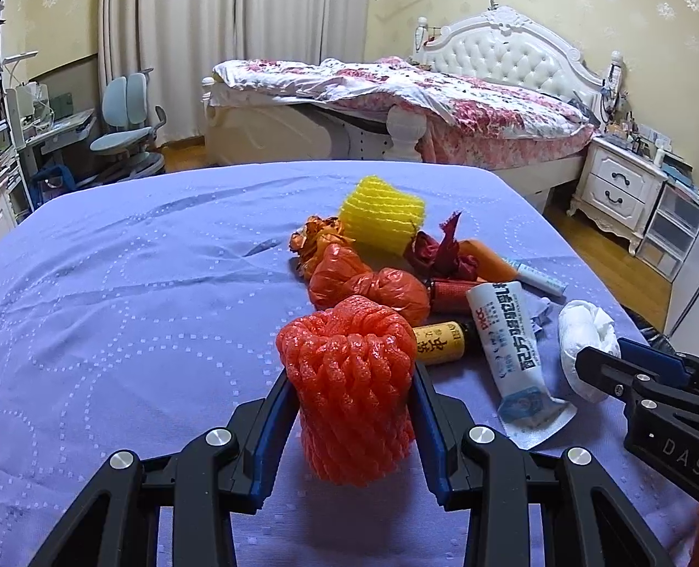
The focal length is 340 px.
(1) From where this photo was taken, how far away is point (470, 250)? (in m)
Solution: 0.25 metres
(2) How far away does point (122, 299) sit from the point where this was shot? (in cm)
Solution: 22 centimetres
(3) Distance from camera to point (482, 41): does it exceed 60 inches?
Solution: yes
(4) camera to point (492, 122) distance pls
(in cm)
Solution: 86 centimetres
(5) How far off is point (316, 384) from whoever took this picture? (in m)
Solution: 0.10 metres
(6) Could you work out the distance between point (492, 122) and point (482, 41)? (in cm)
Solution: 197 centimetres
